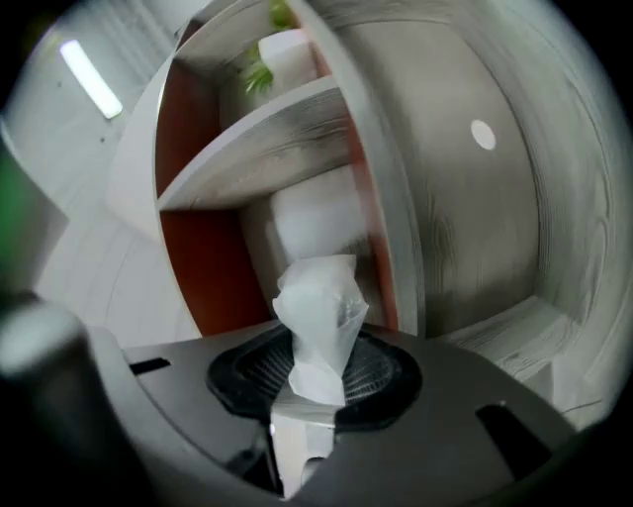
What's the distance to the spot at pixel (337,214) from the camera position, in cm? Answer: 20.3 centimetres
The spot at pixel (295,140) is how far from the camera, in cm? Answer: 10.3 centimetres
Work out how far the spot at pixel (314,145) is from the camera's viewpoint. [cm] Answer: 11.7 centimetres
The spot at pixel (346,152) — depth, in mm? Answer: 146 millimetres
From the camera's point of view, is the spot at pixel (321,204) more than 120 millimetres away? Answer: yes
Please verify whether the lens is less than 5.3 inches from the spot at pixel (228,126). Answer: no
